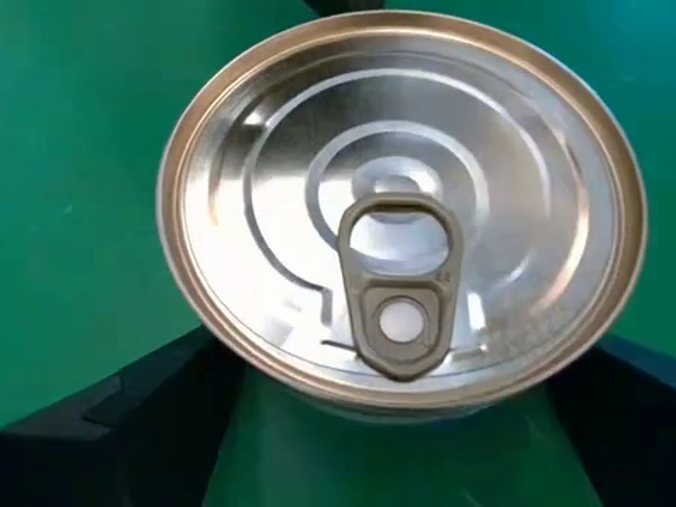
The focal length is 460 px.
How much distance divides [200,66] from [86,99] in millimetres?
37

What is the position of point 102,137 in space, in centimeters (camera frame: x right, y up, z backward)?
(-7.2, 3.5, -14.0)

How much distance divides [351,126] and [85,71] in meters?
0.115

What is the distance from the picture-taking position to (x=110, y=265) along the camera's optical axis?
0.120 metres

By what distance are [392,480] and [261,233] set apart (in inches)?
2.30

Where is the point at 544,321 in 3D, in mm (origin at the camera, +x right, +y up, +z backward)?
(33, -11, -71)

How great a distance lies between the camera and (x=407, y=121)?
0.086 metres

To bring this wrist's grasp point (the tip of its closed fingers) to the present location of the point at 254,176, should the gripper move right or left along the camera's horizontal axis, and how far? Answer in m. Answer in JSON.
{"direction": "left", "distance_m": 0.029}

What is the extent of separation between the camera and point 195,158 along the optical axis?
0.082 metres

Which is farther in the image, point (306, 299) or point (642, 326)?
point (642, 326)

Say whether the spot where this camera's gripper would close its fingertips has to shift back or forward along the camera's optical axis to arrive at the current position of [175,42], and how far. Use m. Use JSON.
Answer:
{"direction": "forward", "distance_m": 0.048}

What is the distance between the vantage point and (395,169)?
8.3cm

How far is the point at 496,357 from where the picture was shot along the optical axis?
0.230 feet

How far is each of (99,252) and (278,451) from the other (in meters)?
0.070

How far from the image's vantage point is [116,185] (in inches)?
5.17

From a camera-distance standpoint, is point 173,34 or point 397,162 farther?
point 173,34

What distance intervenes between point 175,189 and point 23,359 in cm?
6.6

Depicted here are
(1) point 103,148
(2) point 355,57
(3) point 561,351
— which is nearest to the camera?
(3) point 561,351

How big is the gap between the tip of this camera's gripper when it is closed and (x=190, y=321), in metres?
0.049

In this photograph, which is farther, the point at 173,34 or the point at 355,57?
the point at 173,34

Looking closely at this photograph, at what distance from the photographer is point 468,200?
0.080 m

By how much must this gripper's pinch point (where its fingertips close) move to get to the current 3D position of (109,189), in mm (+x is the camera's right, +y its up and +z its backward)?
(-78, 37, -22)

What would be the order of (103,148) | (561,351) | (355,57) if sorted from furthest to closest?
(103,148), (355,57), (561,351)

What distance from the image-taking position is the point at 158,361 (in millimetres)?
80

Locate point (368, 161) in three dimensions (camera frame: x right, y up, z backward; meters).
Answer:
(0.006, 0.017, -0.084)

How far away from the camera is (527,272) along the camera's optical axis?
7.5 centimetres

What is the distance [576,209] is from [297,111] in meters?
0.053
